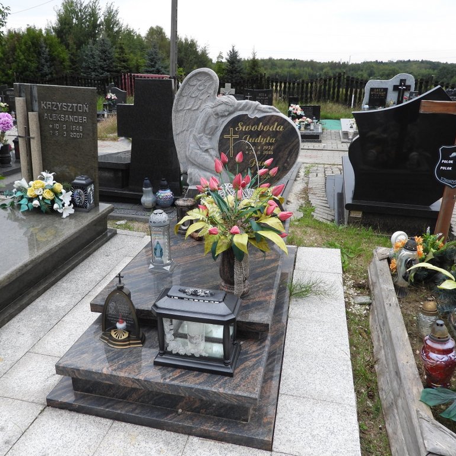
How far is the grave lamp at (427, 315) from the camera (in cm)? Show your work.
Opposite edges: (434, 299), (419, 334)
Actual span ≈ 19.1 cm
Apparent span = sqrt((434 - 419)^2 + (334 - 299)^2) = 38 px
Focal length ≈ 420 px
Distance from the camera = focal length * actual span / apparent span = 420 * 19.1 / 38 = 211.1 cm
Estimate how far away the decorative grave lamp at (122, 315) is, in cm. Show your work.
Opposite edges: (118, 274), (141, 345)
Actual span ≈ 34.4 cm
Apparent span = sqrt((141 - 118)^2 + (345 - 274)^2) = 75 px
Distance from the camera = focal length * actual span / apparent span = 420 * 34.4 / 75 = 192.6 cm
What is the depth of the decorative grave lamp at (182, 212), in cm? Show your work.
Opposite edges: (184, 197), (184, 234)
Actual span ≈ 26.1 cm
Apparent span = 234 - 197 = 37 px
Distance from the camera = focal length * actual span / apparent span = 420 * 26.1 / 37 = 296.3 cm
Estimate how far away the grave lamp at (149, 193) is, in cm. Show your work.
Opposite edges: (147, 178), (147, 209)
Actual span ≈ 29.7 cm
Apparent span = 209 - 178 = 31 px
Distance from the camera = focal length * actual span / apparent span = 420 * 29.7 / 31 = 402.4 cm
